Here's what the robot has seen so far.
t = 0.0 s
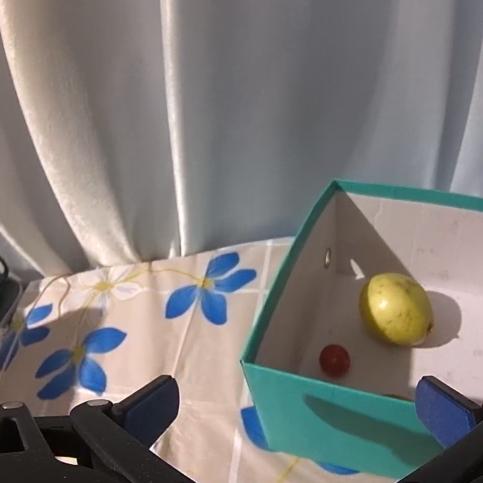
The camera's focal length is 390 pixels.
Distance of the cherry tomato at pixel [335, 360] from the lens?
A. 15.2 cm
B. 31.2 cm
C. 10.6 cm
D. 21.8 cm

B

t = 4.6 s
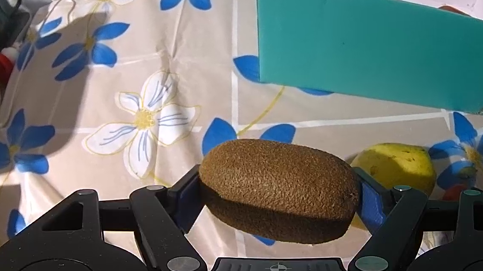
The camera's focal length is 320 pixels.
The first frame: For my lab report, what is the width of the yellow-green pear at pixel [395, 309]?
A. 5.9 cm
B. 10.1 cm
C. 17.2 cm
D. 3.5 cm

A

